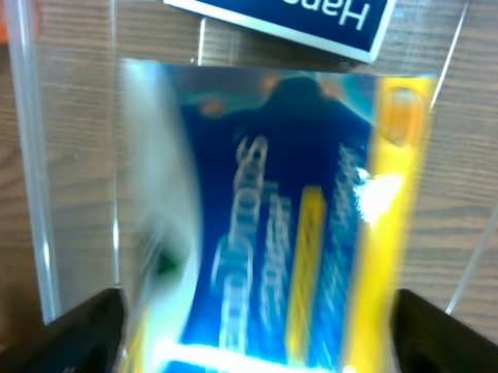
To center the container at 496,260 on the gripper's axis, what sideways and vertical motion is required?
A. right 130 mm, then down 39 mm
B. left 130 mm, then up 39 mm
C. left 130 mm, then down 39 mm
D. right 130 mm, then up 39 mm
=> A. right 130 mm, then down 39 mm
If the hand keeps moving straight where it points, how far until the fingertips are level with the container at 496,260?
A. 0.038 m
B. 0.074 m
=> B. 0.074 m
